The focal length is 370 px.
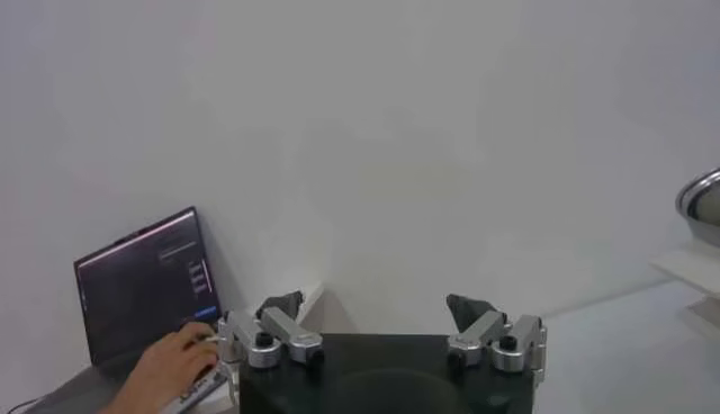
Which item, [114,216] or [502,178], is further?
[114,216]

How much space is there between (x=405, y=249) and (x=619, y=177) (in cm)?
37.6

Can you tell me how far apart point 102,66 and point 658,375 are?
3.518 ft

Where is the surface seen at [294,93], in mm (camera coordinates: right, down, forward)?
(-126, -213, 688)

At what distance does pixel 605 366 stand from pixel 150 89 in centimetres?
92.2

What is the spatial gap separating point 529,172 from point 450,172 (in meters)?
0.131

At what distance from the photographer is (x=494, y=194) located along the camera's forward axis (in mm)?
647

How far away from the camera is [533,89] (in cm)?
60.3

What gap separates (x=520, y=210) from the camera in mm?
643

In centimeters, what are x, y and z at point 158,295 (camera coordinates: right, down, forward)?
(-43.4, 18.4, 78.2)

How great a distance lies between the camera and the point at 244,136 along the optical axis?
2.379 ft

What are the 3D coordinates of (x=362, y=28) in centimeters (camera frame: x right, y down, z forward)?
(0.2, -31.2, 63.9)

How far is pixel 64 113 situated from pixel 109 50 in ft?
0.598

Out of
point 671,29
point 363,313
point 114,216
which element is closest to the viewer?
point 671,29

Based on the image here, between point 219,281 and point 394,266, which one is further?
point 219,281

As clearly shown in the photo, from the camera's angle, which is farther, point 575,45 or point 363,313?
point 363,313

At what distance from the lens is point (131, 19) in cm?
72.3

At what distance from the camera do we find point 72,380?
0.745m

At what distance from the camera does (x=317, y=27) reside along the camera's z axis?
655mm

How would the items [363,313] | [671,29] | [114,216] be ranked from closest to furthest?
[671,29] → [363,313] → [114,216]

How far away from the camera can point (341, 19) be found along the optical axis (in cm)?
64.3

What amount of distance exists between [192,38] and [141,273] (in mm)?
500

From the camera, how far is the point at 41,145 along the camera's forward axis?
82.4 cm
